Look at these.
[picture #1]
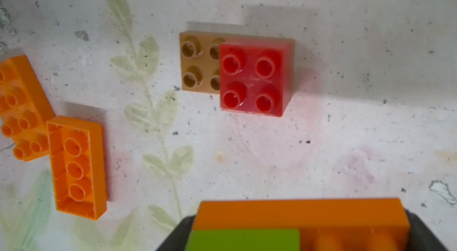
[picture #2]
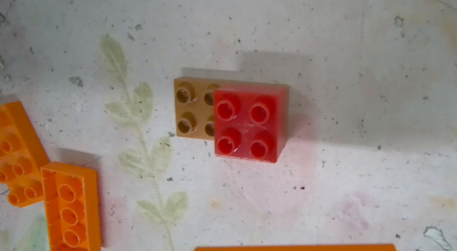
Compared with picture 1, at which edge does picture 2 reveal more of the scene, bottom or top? Top.
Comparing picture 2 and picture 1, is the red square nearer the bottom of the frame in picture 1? No.
